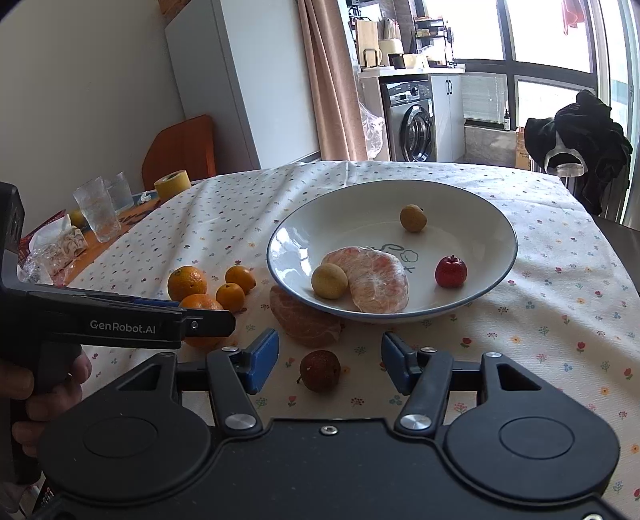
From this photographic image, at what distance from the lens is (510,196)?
331 mm

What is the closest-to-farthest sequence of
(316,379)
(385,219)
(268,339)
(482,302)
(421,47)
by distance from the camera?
(268,339) → (316,379) → (482,302) → (385,219) → (421,47)

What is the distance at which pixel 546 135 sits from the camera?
809 mm

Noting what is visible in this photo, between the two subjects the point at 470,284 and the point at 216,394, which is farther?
the point at 470,284

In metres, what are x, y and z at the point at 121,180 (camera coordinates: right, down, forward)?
(-0.535, -0.216, 0.608)

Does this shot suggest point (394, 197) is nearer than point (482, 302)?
No

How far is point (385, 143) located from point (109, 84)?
4.906 feet

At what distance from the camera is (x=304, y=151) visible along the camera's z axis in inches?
47.87

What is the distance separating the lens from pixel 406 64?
161.1 cm

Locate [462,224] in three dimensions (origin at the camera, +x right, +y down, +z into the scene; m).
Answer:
(0.128, -0.038, 0.266)

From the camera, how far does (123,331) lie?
12.0cm

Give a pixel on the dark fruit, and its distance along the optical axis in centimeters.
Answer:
(320, 370), 16.4 centimeters

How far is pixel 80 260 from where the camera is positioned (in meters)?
0.430

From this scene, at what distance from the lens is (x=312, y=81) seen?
3.613 ft

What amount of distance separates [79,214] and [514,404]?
952 millimetres

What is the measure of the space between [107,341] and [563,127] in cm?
126.8

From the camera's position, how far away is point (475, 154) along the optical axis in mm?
2463

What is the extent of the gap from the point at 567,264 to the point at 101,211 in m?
0.725
